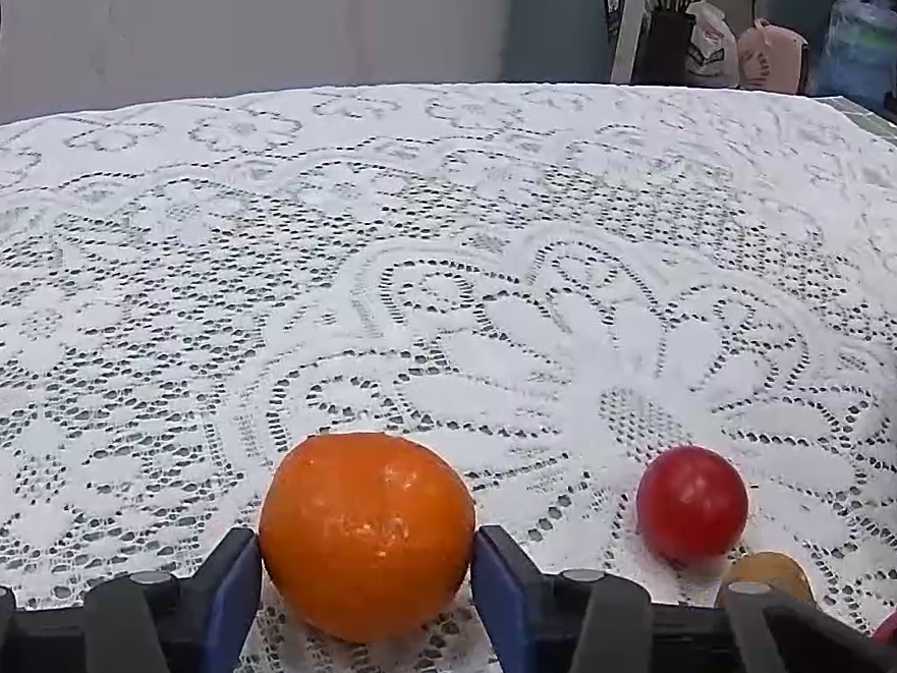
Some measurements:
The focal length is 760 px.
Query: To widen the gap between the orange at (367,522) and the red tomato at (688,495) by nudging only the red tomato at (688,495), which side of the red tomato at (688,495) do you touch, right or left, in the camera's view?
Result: Left.
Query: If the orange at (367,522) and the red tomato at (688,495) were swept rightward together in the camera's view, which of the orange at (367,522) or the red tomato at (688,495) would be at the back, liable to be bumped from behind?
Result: The orange.
